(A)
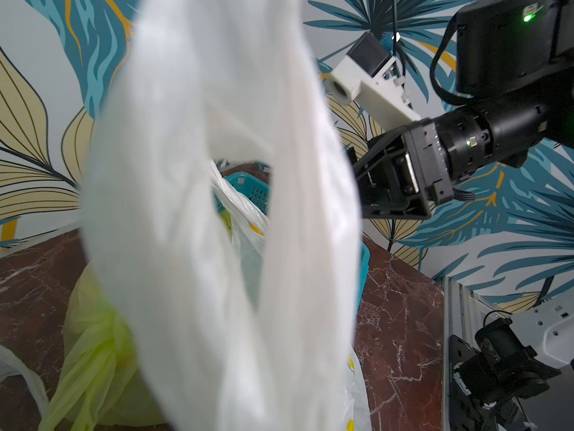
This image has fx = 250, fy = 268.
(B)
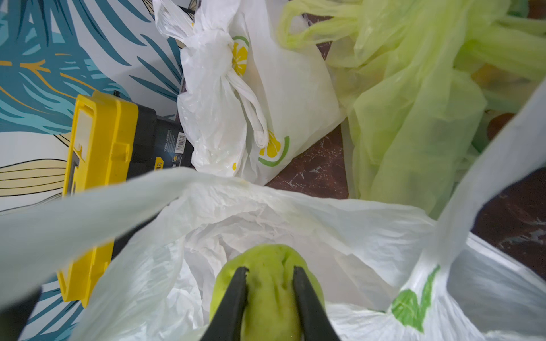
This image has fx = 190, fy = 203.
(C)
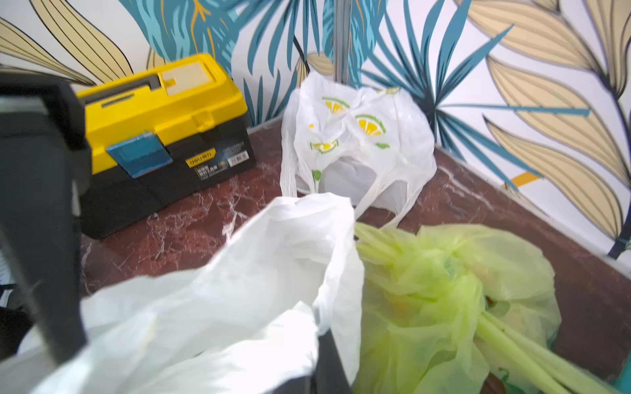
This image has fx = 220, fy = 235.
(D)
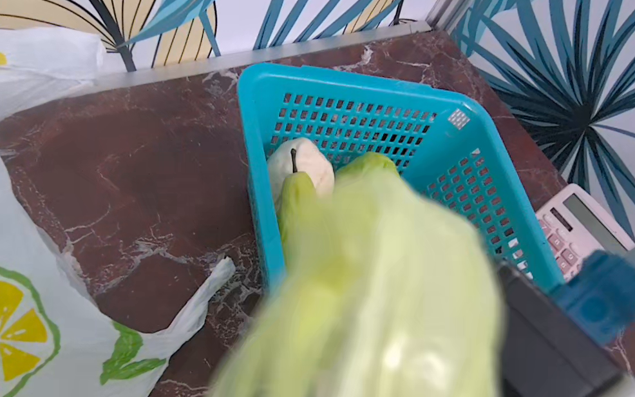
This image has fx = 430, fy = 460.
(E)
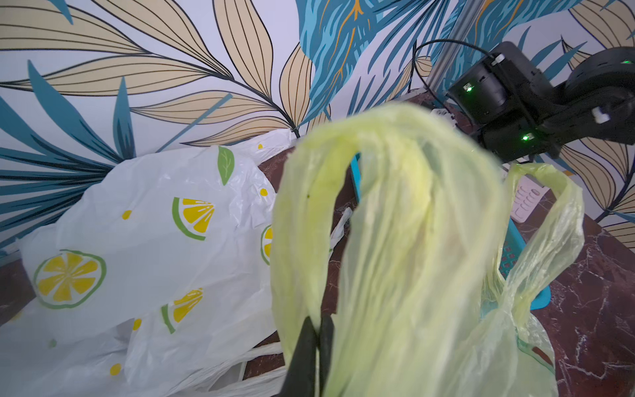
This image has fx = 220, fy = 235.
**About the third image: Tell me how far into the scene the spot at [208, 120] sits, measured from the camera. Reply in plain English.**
366 millimeters from the camera.

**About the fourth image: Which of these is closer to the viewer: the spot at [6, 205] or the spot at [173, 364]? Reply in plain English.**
The spot at [6, 205] is in front.

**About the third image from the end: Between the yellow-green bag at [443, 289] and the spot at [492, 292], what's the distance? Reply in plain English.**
~78 millimeters

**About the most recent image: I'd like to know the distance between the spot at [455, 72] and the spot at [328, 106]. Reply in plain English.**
They're about 464 millimeters apart.

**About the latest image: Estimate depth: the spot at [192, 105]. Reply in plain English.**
About 391 millimeters from the camera.

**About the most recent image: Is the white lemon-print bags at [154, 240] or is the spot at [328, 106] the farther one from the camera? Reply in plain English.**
The spot at [328, 106] is further.

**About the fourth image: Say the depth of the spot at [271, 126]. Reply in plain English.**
Maybe 415 millimeters.

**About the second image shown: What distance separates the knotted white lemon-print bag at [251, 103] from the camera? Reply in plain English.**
The knotted white lemon-print bag at [251, 103] sits about 235 millimeters away.

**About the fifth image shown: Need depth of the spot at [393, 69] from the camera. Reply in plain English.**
About 640 millimeters from the camera.

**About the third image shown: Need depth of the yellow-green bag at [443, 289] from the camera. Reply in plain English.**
The depth is 194 millimeters.

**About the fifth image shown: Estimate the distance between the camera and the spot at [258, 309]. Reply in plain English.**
It's about 272 millimeters away.

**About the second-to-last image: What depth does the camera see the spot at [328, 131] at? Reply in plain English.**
Somewhere near 441 millimeters.

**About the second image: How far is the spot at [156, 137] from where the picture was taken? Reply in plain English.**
I'd estimate 362 millimeters.

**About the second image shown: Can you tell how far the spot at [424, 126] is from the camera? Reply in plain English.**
About 108 millimeters.

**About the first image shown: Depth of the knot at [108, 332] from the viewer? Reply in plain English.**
The camera is 247 millimeters from the knot at [108, 332].

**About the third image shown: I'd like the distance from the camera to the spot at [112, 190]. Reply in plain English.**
The camera is 358 millimeters from the spot at [112, 190].

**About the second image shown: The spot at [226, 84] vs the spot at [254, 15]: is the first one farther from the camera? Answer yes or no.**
yes

